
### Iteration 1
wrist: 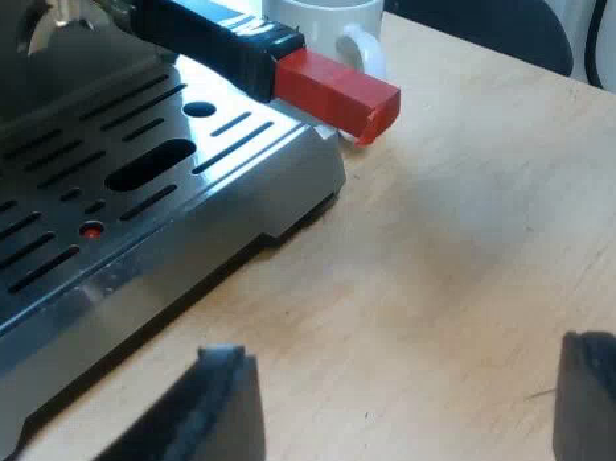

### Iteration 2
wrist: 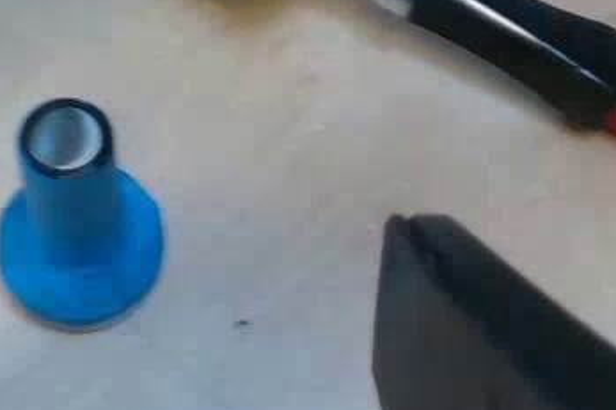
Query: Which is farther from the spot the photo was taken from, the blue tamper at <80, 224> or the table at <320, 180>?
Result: table
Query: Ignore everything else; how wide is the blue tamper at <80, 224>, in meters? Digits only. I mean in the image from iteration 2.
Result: 0.048
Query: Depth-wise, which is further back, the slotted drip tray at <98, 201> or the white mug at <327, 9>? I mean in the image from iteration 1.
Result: white mug
